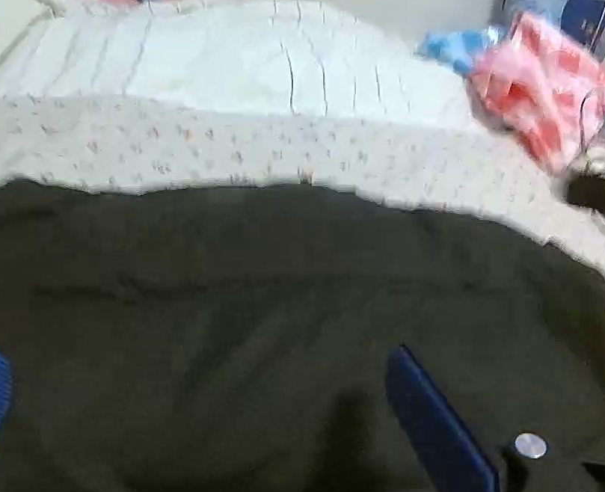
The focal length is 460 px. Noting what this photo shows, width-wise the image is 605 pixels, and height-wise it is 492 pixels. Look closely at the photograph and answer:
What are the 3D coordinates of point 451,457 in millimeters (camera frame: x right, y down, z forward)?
(34, 45, 89)

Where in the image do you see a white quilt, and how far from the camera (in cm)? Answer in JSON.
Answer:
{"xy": [234, 52], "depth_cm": 67.6}

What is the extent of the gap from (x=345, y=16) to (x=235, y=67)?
0.463 meters

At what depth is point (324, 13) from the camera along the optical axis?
931 millimetres

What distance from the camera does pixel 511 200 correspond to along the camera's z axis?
1.892 ft

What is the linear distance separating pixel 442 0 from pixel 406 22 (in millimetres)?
134

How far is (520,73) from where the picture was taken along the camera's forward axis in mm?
765

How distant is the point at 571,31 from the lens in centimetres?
112.0

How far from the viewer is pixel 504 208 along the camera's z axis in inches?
21.58

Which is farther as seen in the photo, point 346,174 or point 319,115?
point 319,115

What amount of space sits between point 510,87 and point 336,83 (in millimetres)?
358

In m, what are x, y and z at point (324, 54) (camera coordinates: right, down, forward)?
(0.048, -0.328, 0.752)

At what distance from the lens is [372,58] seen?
0.793 metres

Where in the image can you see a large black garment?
(234,321)

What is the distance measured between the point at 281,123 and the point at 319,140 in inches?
2.24

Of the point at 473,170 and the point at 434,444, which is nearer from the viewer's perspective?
the point at 434,444

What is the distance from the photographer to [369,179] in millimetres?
512

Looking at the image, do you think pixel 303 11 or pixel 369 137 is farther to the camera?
pixel 303 11

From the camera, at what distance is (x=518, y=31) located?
906mm
